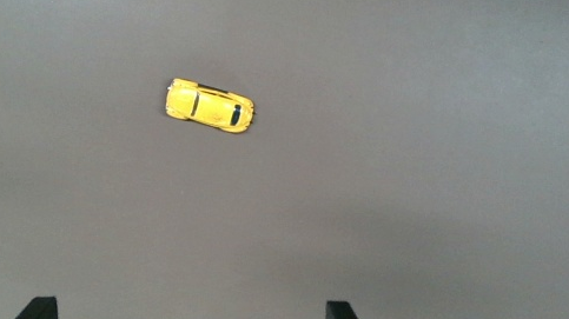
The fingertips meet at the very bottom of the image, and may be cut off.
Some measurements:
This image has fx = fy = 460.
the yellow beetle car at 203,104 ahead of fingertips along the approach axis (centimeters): 38.5
